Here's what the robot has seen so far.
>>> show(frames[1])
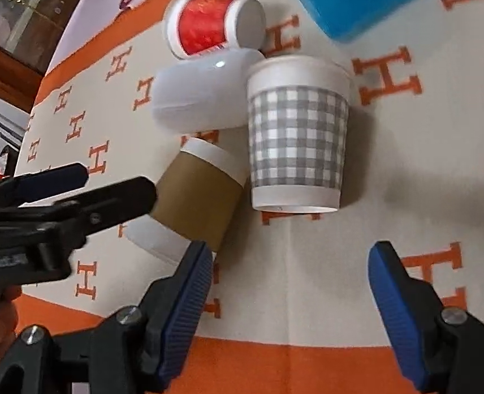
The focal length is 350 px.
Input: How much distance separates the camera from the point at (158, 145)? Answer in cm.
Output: 35.0
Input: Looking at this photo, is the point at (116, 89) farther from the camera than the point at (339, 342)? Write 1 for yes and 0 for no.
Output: 1
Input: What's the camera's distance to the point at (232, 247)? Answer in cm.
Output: 26.6
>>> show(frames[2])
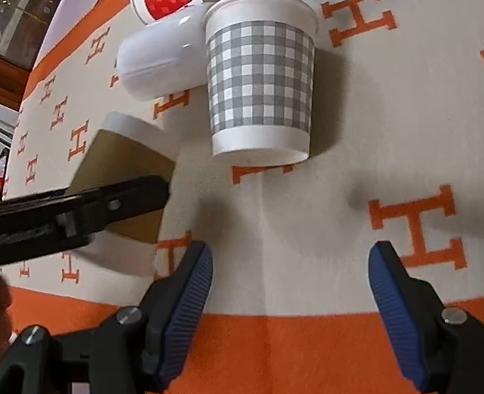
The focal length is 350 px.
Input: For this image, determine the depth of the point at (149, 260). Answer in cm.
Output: 19.7
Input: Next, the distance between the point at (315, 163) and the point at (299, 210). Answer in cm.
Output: 2.9
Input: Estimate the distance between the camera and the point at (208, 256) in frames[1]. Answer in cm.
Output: 12.4
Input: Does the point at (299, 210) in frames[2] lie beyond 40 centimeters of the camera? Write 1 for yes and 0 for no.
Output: 0
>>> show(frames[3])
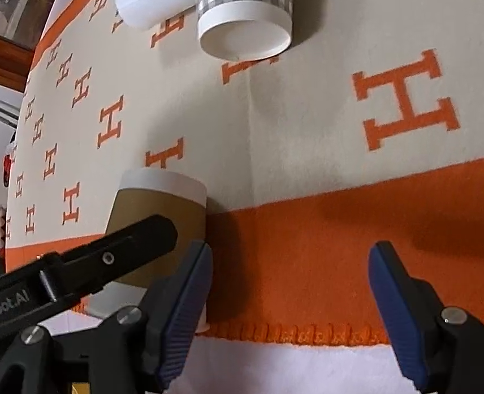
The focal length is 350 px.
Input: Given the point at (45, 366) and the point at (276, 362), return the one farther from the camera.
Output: point at (276, 362)
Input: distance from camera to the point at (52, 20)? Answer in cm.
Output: 62.2
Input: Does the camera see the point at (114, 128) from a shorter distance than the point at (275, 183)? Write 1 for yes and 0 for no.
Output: 0
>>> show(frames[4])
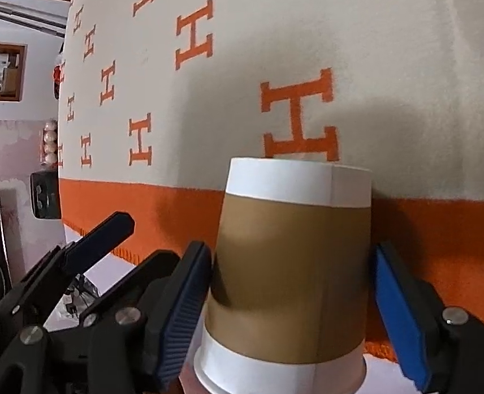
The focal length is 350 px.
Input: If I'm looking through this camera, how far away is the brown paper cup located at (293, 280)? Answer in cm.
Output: 10.3
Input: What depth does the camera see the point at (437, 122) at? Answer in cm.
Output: 11.5
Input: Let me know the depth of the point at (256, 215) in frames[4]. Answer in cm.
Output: 10.9
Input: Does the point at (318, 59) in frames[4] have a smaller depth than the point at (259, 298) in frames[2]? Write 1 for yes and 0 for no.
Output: 1
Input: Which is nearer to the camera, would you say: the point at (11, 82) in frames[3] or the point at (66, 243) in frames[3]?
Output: point at (66, 243) in frames[3]
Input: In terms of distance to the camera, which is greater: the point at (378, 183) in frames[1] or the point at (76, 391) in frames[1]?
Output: point at (76, 391) in frames[1]
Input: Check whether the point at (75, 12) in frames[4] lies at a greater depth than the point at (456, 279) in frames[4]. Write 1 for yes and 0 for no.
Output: 1
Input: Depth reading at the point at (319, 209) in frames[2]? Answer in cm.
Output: 19.4
